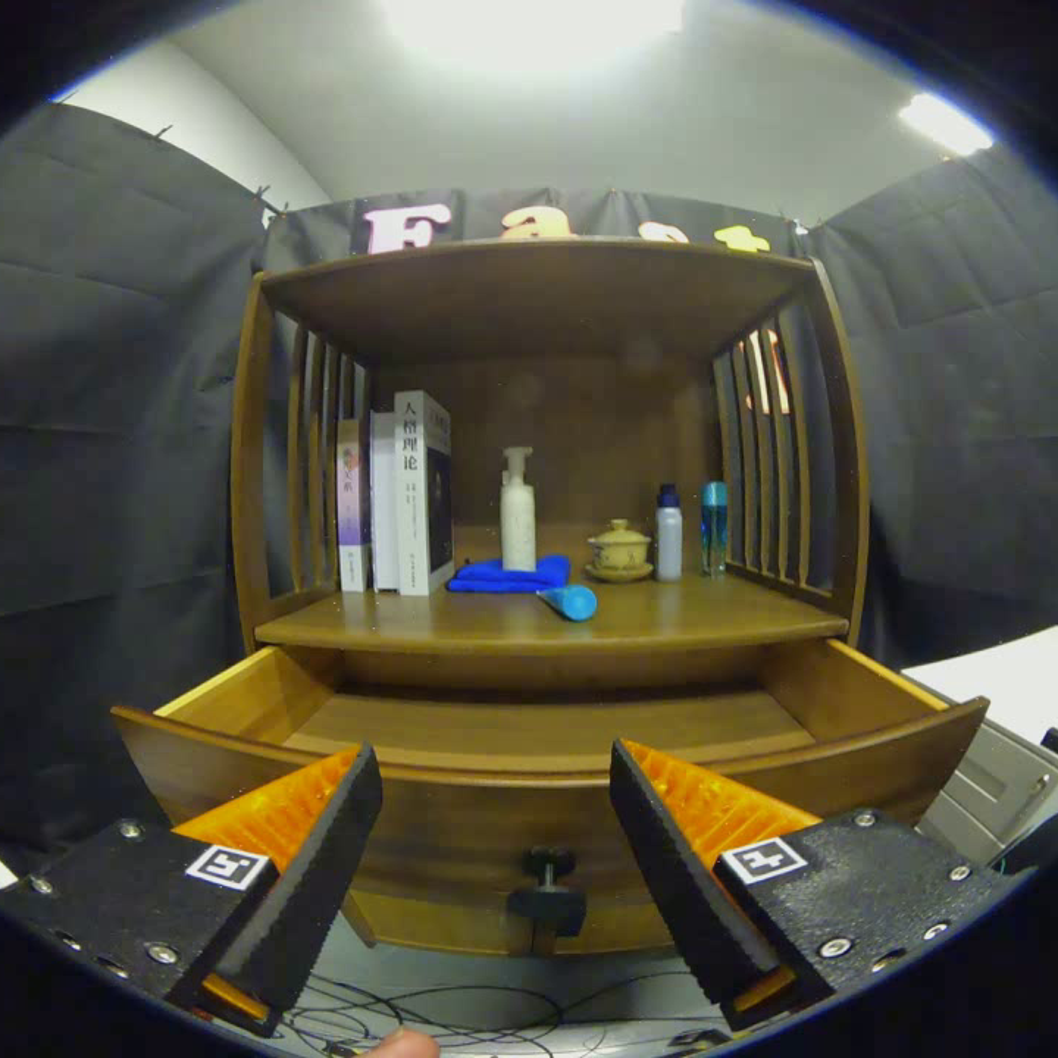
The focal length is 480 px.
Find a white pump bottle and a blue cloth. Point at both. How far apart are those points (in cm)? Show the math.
White pump bottle: pixel (516, 494), depth ~ 59.6 cm
Blue cloth: pixel (478, 578), depth ~ 57.3 cm
Difference across the image ~ 12.7 cm
Depth difference = 59.6 - 57.3 = 2.3 cm
Total distance = sqrt(difference across the image**2 + depth difference**2) = sqrt(12.7**2 + 2.3**2) = 12.9 cm
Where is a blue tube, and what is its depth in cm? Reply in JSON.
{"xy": [575, 604], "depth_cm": 41.5}
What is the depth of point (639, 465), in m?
0.681
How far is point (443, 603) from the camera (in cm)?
51.0
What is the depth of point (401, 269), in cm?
37.0
